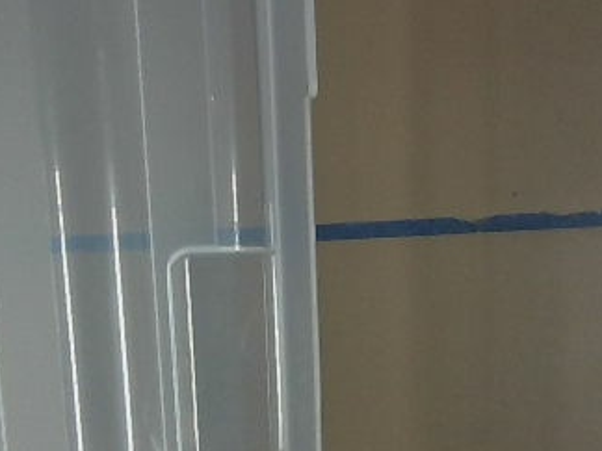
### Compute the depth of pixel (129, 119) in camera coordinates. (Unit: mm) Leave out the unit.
487

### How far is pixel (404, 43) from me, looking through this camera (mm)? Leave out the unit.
491

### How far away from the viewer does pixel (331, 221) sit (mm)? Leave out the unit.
499

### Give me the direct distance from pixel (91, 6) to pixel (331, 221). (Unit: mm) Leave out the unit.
178

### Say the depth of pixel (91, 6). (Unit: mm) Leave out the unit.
479

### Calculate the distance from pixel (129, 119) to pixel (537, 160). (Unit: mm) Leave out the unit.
232

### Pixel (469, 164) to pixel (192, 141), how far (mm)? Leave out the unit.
157

